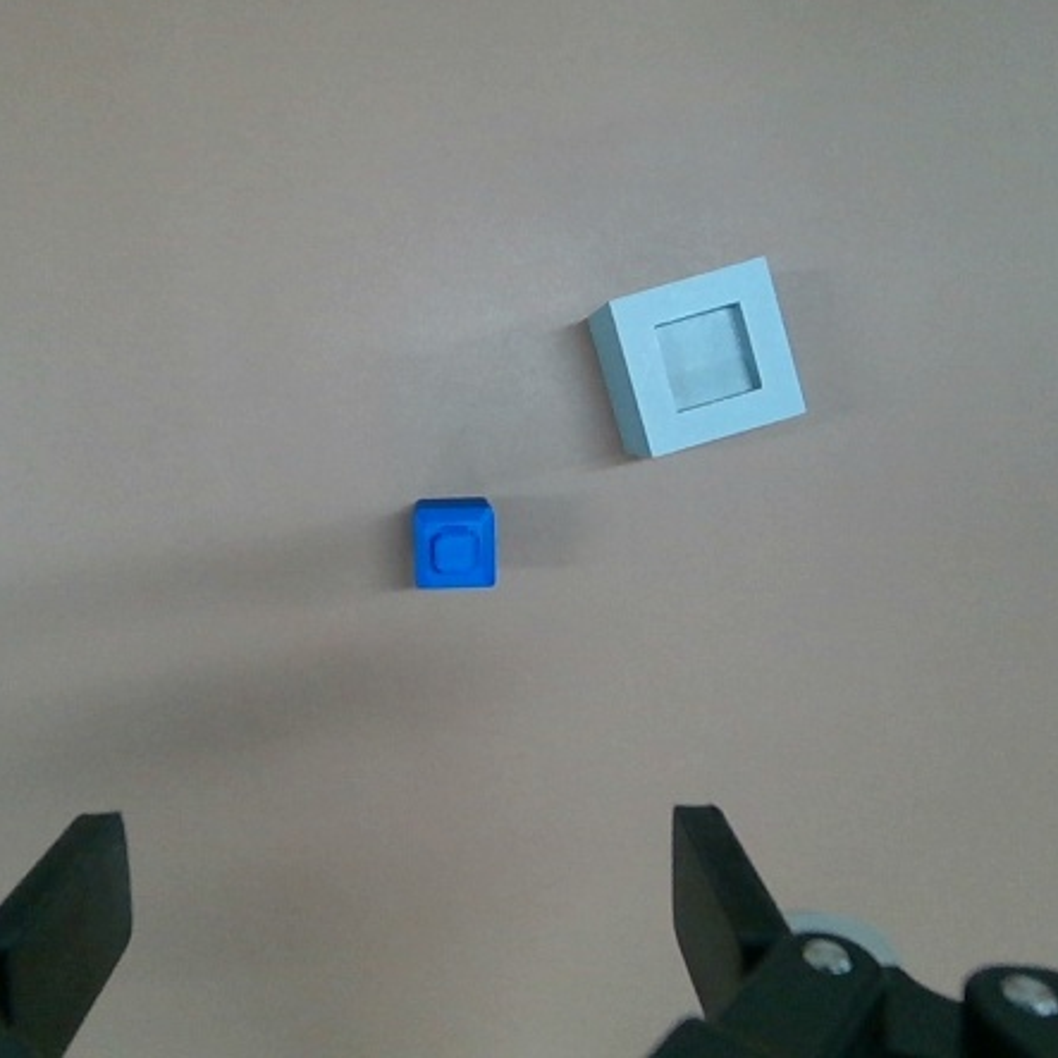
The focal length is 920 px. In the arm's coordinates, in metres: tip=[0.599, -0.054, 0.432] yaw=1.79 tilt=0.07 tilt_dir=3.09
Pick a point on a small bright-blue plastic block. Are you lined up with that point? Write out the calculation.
Small bright-blue plastic block: at (452, 543)
Spot straight below the gripper: (442, 540)
Offset right in the picture: about 0.005 m
Offset up in the picture: about -0.002 m
Picture right, in the arm's axes = (cos(yaw), sin(yaw)) = (cos(1.79), sin(1.79)) = (-0.217, 0.976)
Picture up, in the arm's axes = (-sin(yaw), cos(yaw)) = (-0.976, -0.217)
Move = offset right * picture right + offset up * picture up = 0.005 * (-0.217, 0.976) + (-0.002) * (-0.976, -0.217) = (0.001, 0.005) m
Target = tip + move = (0.599, -0.054) + (0.001, 0.005) = (0.600, -0.049) m
Distance to move = sqrt(0.001^2 + 0.005^2) = 0.005 m
Lined up (within 0.02 m)? 0.005 < 0.02, so yes
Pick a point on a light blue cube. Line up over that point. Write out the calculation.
Light blue cube: at (696, 357)
Spot straight below the gripper: (442, 540)
Offset right in the picture: about 0.145 m
Offset up in the picture: about 0.099 m
Picture right, in the arm's axes = (cos(yaw), sin(yaw)) = (cos(1.79), sin(1.79)) = (-0.217, 0.976)
Picture up, in the arm's axes = (-sin(yaw), cos(yaw)) = (-0.976, -0.217)
Move = offset right * picture right + offset up * picture up = 0.145 * (-0.217, 0.976) + 0.099 * (-0.976, -0.217) = (-0.128, 0.120) m
Target = tip + move = (0.599, -0.054) + (-0.128, 0.120) = (0.471, 0.066) m
Distance to move = sqrt((-0.128)^2 + 0.120^2) = 0.175 m
Lined up before moving (within 0.02 m)? 0.175 >= 0.02, so no
